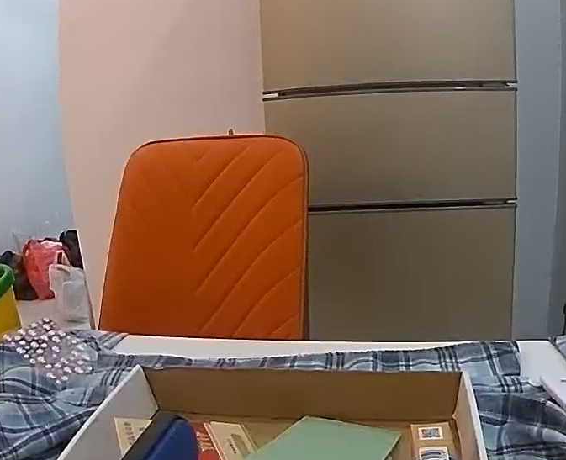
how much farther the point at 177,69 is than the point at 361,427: 129 centimeters
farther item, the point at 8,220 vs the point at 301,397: the point at 8,220
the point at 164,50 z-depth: 161 centimeters
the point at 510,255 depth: 102 centimeters
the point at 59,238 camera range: 333 centimeters
